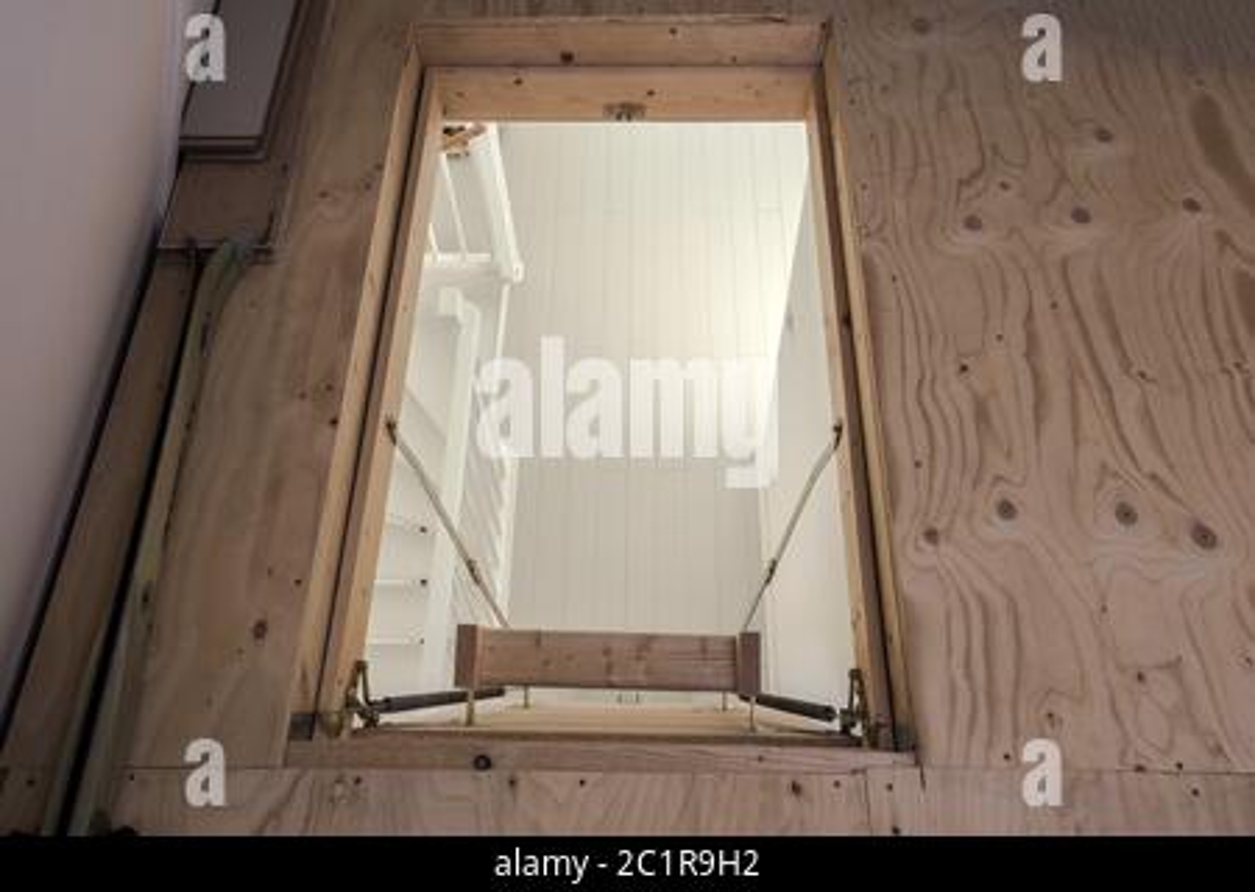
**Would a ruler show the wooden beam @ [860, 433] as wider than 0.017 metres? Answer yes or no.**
yes

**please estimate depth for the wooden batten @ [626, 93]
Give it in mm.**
The distance between the lens and the wooden batten @ [626, 93] is 1704 millimetres.

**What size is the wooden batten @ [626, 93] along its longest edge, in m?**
The actual length of the wooden batten @ [626, 93] is close to 0.623 metres.

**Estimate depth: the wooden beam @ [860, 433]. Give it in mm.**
The depth of the wooden beam @ [860, 433] is 1364 millimetres.

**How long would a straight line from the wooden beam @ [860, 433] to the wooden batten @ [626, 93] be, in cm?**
The direct distance between the wooden beam @ [860, 433] and the wooden batten @ [626, 93] works out to 74.5 centimetres.

